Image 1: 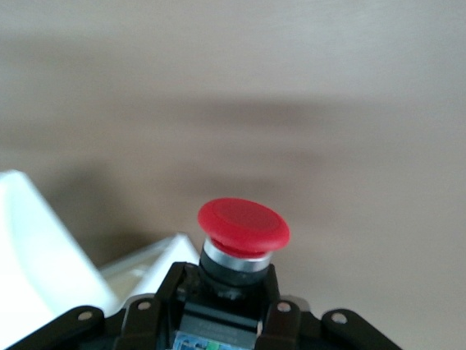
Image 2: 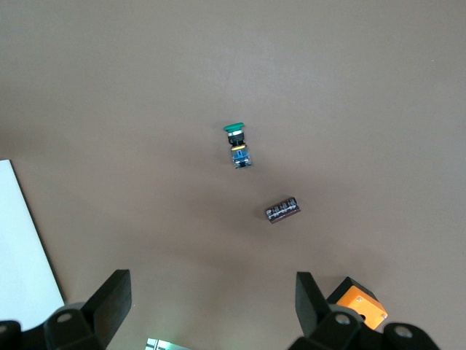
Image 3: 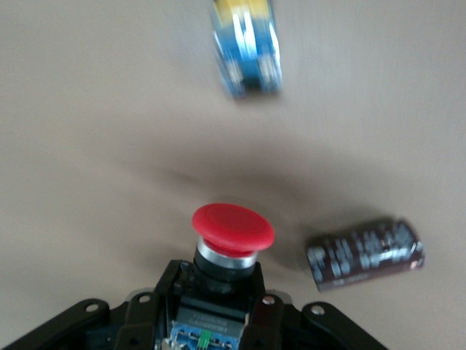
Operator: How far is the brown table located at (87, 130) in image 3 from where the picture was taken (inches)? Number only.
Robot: 7.4
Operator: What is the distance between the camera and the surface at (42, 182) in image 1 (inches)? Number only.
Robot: 18.7
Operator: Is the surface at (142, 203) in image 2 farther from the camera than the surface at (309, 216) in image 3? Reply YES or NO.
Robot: YES
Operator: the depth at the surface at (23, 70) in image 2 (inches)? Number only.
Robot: 20.9
